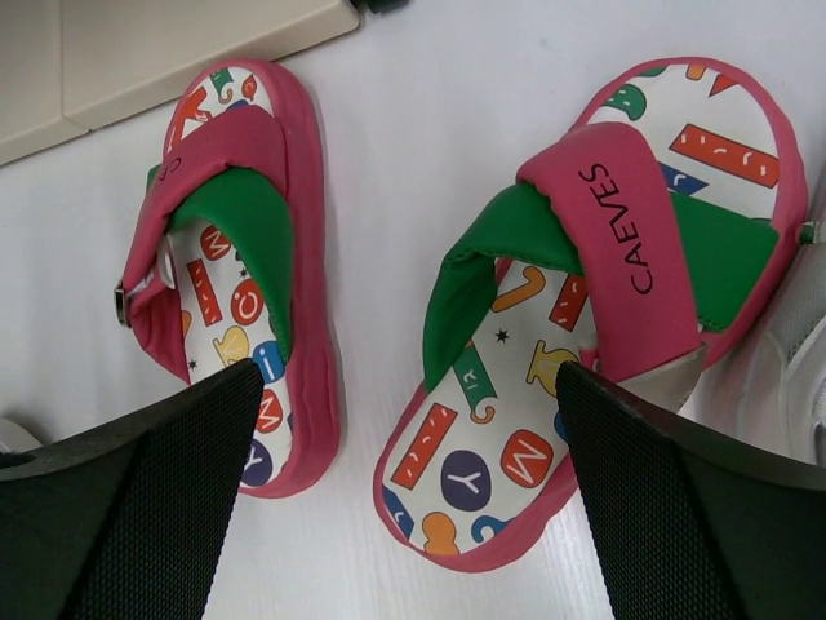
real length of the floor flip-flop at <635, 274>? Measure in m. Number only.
0.241
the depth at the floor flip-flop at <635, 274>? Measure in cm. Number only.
16.0
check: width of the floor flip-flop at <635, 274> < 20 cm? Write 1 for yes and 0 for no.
1
